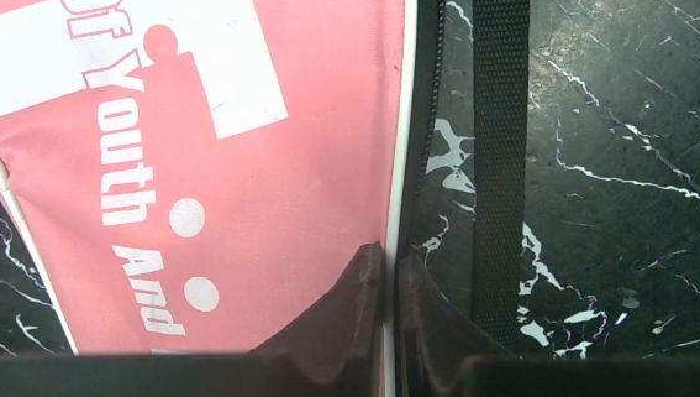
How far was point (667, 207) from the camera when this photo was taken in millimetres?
194

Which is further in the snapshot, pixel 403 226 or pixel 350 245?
pixel 350 245

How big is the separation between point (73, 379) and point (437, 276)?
190 millimetres

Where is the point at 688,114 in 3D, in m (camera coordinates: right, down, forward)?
(0.122, -0.030, 0.182)

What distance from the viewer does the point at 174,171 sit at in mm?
180

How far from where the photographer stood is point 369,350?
0.082 m

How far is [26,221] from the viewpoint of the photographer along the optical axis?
197mm

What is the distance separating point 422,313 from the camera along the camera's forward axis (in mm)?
95

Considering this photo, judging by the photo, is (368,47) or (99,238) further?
(99,238)

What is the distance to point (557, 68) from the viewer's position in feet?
0.596

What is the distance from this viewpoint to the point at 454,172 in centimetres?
19.9

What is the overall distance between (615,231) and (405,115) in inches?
4.19

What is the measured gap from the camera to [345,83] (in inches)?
6.32

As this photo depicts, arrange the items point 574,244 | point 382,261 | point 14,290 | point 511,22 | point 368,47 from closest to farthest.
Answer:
point 382,261
point 368,47
point 511,22
point 574,244
point 14,290

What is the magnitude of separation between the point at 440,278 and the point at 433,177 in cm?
4.3

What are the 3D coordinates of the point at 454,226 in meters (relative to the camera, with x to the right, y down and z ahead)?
(0.041, 0.011, 0.207)

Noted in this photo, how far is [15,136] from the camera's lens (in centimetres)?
18.8

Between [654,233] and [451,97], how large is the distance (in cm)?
9.7

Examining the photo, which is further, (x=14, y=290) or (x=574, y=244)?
(x=14, y=290)

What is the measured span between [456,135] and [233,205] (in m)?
0.082

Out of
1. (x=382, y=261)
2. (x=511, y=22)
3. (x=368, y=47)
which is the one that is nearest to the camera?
(x=382, y=261)

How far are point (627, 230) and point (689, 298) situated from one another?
43 millimetres

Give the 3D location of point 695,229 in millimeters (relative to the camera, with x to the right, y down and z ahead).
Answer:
(135, 12, 196)
